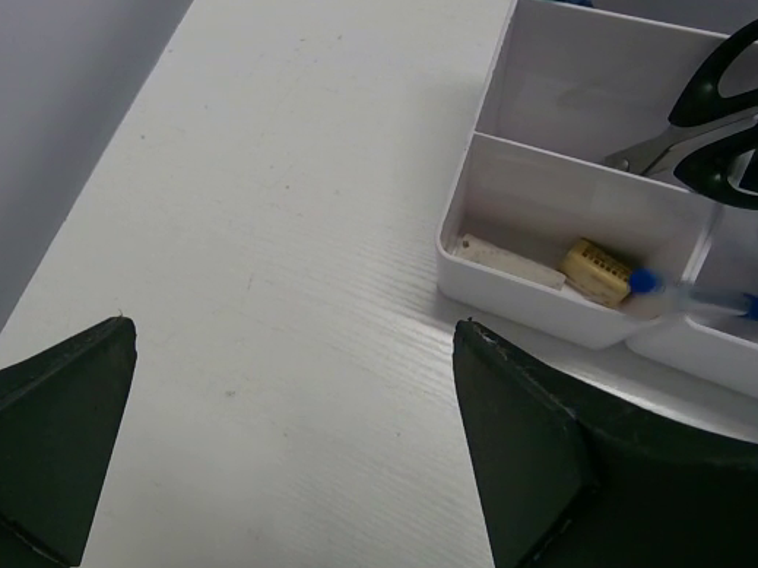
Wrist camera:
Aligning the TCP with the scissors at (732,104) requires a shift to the right.
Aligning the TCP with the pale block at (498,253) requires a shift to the right.
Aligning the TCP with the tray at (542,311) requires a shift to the right.
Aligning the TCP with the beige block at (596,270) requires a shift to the right.
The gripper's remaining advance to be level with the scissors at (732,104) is 8.7 cm.
